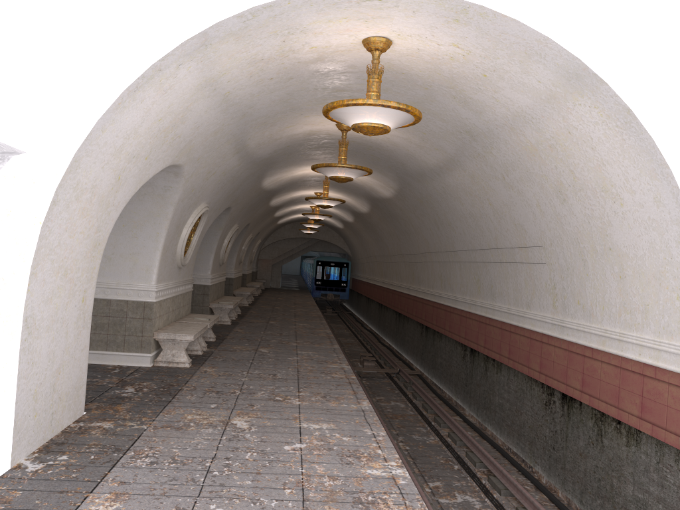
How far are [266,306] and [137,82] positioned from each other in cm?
1712

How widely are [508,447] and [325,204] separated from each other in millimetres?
7174

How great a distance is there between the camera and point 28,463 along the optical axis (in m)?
4.64

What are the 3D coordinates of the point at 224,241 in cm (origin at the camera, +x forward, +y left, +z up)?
(1586, 312, 37)

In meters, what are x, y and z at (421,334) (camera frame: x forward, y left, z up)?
(16.19, -2.24, -2.18)

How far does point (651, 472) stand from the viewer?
228 inches

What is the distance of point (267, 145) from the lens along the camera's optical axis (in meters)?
10.1

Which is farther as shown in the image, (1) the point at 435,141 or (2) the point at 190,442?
(1) the point at 435,141

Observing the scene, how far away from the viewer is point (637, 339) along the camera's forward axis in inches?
235

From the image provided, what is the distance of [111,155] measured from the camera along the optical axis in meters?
5.24

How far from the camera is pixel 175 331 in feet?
30.4

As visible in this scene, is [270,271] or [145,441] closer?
[145,441]

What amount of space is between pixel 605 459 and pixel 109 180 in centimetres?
608

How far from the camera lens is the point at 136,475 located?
14.9 feet

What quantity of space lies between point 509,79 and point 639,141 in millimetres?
1428

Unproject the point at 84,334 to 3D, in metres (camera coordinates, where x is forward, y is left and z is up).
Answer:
(5.93, 2.58, -0.80)

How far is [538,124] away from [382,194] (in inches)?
356

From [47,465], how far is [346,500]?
7.79 feet

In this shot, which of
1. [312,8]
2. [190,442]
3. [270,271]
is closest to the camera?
[312,8]

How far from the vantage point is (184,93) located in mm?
5615

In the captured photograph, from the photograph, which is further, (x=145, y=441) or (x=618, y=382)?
(x=618, y=382)

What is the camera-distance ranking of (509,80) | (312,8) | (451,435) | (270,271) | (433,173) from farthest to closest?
(270,271) → (433,173) → (451,435) → (509,80) → (312,8)

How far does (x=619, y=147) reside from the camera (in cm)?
542
